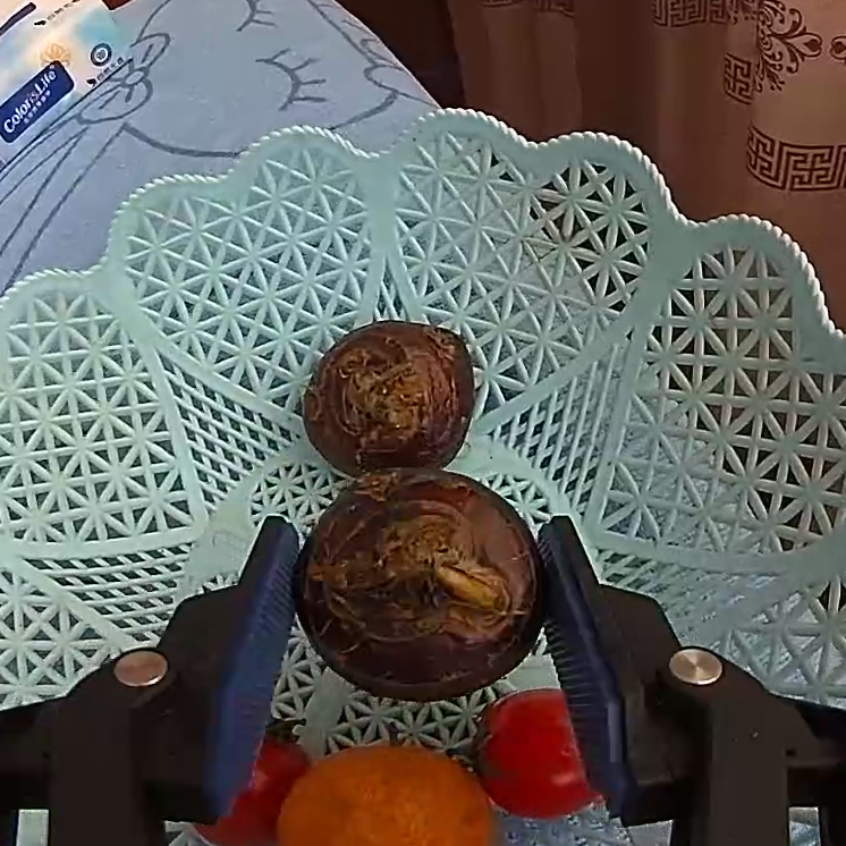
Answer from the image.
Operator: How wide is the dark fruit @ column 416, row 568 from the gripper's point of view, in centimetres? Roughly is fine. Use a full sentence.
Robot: To fit around the dark fruit @ column 416, row 568, the fingers should spread 4 centimetres.
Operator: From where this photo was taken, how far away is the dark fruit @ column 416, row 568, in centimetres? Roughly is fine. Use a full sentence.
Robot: The depth of the dark fruit @ column 416, row 568 is 10 centimetres.
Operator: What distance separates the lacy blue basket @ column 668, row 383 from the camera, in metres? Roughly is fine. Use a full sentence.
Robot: Seen from the camera, the lacy blue basket @ column 668, row 383 lies at a depth of 0.15 metres.
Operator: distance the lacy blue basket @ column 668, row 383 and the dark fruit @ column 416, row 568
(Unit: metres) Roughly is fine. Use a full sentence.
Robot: The lacy blue basket @ column 668, row 383 and the dark fruit @ column 416, row 568 are 0.08 metres apart.
